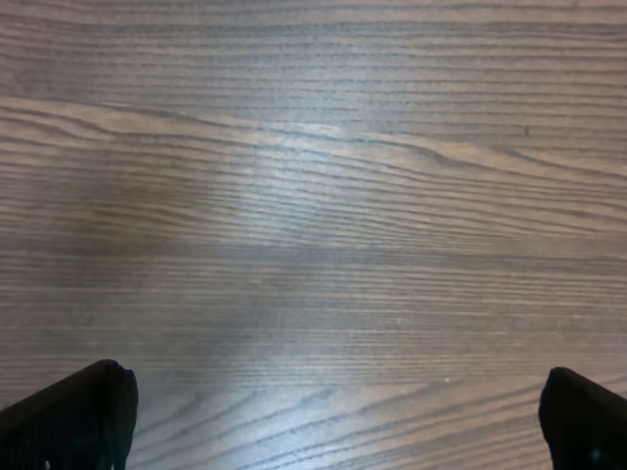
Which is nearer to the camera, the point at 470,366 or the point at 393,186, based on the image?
the point at 393,186

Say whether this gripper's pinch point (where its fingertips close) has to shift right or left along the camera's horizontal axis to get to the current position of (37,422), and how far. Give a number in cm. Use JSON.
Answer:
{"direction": "left", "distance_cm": 4.8}

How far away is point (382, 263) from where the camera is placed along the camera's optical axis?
0.888ft

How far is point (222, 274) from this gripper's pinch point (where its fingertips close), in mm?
167

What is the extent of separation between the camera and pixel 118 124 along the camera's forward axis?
0.232m

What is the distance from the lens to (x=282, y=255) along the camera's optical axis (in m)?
0.257

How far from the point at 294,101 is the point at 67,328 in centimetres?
18.0

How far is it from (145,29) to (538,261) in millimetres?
288

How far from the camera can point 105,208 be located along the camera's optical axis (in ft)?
0.771

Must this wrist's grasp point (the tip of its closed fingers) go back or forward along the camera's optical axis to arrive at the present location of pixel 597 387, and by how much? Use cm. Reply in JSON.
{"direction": "back", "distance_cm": 1.7}

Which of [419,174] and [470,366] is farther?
[470,366]

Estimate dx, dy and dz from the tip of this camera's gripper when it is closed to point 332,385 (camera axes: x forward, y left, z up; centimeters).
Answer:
(17.9, -0.9, -6.4)

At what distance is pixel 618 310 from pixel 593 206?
3.38 inches

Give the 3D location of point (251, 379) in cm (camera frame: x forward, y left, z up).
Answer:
(26.3, 3.8, -8.9)

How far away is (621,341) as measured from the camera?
317 mm

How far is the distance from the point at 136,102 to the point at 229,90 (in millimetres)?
49

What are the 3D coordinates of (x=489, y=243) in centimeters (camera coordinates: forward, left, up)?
(28.4, -12.0, -0.6)

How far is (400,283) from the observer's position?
275mm

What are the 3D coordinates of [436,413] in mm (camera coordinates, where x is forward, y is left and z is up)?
(292, -87, -125)

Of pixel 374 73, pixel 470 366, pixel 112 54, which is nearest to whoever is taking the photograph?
pixel 112 54

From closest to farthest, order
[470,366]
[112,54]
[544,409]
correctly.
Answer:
1. [544,409]
2. [112,54]
3. [470,366]

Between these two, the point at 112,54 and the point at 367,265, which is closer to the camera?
the point at 112,54

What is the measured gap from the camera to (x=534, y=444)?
312mm

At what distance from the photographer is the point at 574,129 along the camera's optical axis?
11.31 inches

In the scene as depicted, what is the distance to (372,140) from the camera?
0.260m

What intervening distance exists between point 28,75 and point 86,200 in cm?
6.8

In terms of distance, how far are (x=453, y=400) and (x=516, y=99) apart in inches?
8.30
